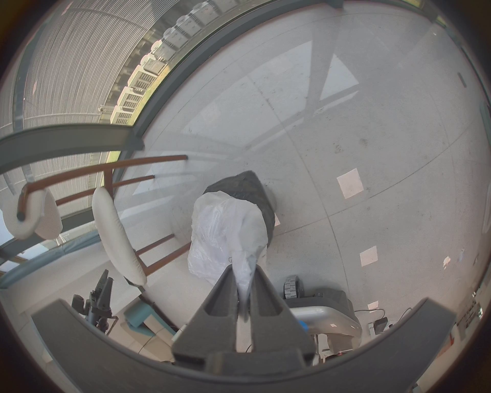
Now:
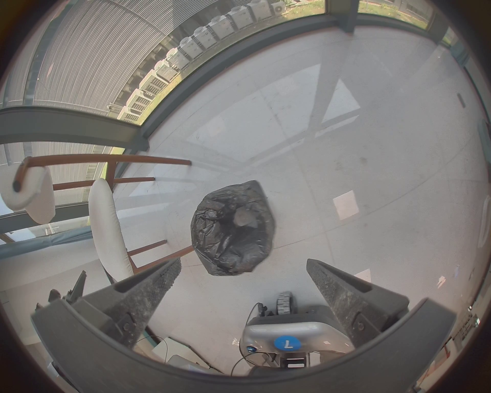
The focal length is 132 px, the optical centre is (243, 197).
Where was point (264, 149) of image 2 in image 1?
[259, 136]
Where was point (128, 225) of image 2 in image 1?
[134, 223]
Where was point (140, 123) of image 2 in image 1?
[132, 123]
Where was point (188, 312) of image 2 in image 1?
[201, 300]
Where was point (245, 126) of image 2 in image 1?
[238, 113]
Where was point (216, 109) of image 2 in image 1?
[206, 99]
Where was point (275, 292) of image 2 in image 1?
[281, 277]
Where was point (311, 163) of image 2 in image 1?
[309, 147]
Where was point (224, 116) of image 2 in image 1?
[215, 105]
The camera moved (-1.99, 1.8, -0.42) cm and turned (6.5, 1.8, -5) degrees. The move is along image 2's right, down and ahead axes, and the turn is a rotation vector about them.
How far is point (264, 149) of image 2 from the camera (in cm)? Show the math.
Match in image 1: (259, 136)
Lens distortion: small
With the camera's turn undone = (259, 136) rotated by (-6.5, -1.8, 5) degrees = (259, 155)
Shift in y = 155 − 149 = 6 px, too small to triangulate
Depth by eye ≈ 51.9 cm
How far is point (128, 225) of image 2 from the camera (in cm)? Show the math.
Match in image 1: (134, 223)
Lens distortion: too large to triangulate
Depth by eye ≈ 99.6 cm
